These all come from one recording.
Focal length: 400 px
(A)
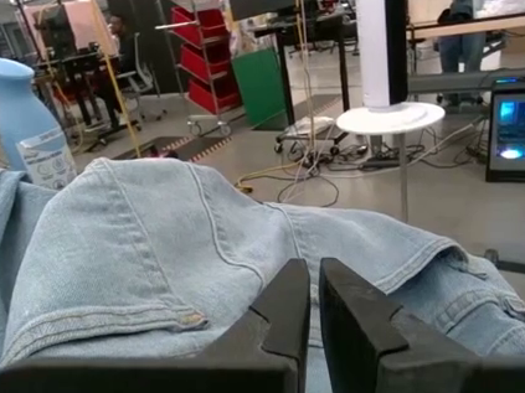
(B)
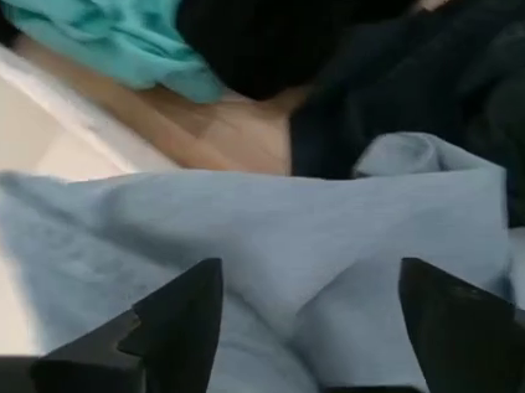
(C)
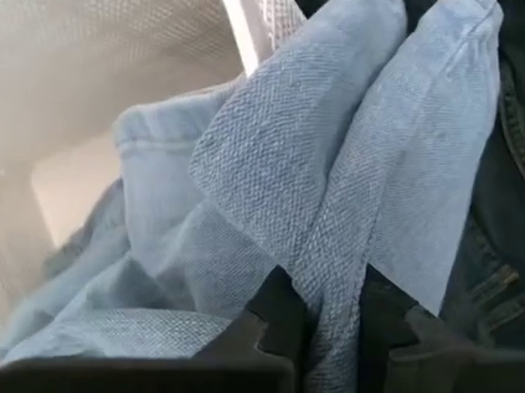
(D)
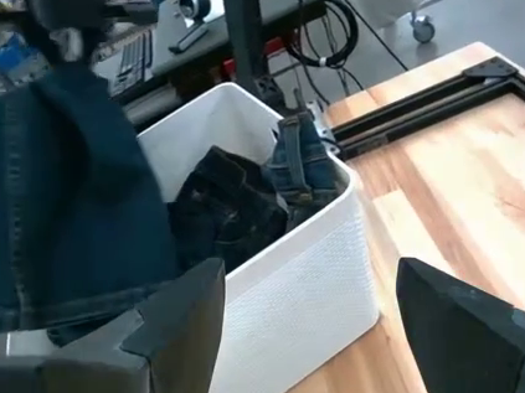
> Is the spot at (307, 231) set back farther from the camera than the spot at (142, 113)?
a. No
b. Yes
a
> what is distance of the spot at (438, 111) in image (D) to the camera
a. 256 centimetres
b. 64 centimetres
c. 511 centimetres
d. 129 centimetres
b
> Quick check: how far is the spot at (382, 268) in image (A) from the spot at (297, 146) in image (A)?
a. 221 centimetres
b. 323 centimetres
b
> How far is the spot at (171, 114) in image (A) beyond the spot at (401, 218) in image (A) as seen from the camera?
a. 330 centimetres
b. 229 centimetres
a
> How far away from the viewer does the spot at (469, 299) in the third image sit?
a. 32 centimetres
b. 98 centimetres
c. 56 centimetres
a
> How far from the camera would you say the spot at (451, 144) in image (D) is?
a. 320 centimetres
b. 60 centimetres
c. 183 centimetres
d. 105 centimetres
b
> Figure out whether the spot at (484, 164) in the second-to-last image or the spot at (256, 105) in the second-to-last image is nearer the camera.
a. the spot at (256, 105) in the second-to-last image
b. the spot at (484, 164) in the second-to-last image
a
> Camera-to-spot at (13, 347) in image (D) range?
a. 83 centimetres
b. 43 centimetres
b
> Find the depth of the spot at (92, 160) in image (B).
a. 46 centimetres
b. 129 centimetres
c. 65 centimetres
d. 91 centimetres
a
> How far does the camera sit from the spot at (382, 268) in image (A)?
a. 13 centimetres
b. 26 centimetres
b
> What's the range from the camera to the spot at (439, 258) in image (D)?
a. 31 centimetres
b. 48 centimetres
b
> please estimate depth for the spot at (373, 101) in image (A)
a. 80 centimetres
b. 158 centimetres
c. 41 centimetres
b
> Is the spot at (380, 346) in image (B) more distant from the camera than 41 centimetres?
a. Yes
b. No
b
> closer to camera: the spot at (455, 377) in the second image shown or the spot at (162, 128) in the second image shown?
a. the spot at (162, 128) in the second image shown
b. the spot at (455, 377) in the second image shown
b
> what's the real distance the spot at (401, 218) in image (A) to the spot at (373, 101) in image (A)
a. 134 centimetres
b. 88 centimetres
b
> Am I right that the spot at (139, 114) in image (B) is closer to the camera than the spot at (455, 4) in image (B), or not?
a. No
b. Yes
a
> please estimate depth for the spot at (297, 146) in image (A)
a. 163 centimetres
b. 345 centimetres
b
